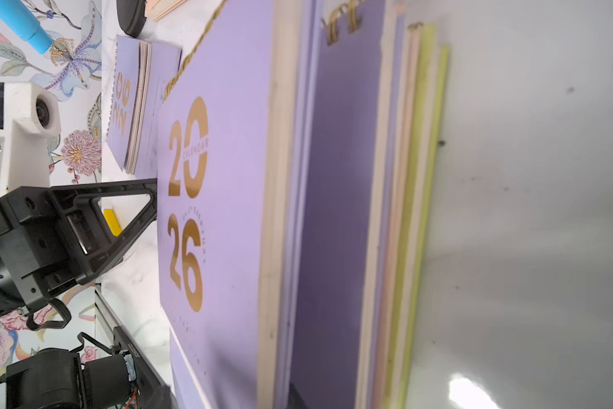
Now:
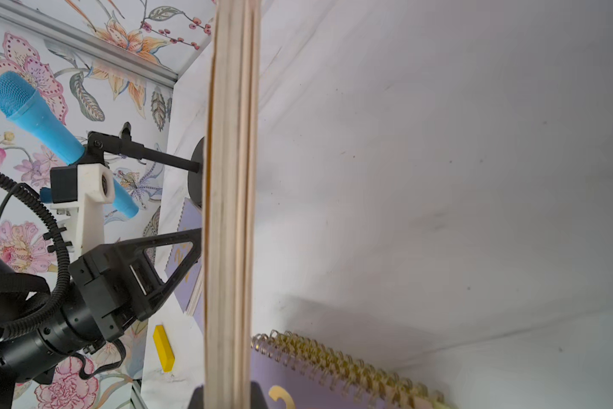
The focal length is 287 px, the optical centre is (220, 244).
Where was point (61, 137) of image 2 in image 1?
out of view
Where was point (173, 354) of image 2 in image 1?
hidden
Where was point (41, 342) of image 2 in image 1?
moved
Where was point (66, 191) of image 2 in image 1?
moved
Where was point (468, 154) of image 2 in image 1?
out of view
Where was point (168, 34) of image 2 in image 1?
out of view
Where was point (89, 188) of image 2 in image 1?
moved
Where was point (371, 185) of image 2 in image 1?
out of view
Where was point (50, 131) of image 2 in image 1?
out of view
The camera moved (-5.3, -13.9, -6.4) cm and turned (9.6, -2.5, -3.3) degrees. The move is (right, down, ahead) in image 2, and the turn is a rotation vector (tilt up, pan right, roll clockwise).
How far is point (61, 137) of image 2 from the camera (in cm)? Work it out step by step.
Match in image 1: out of view, so can't triangulate
Depth ≈ 37.4 cm
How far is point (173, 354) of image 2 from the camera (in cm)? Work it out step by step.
Match in image 1: hidden, so can't triangulate
Depth ≈ 54.0 cm
